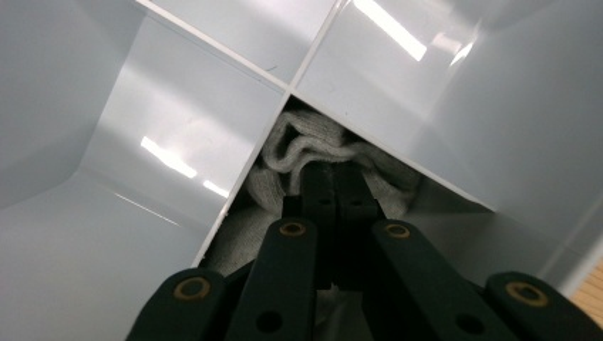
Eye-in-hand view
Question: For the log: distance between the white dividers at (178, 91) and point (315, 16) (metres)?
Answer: 0.060

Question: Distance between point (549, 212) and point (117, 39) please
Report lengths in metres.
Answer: 0.135

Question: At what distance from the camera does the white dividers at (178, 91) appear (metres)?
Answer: 0.120

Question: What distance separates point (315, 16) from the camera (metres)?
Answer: 0.115

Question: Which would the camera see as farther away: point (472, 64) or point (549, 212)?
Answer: point (472, 64)

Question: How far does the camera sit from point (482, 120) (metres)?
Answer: 0.100

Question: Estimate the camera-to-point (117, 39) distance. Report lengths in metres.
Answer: 0.106

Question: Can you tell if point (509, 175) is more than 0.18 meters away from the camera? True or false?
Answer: false

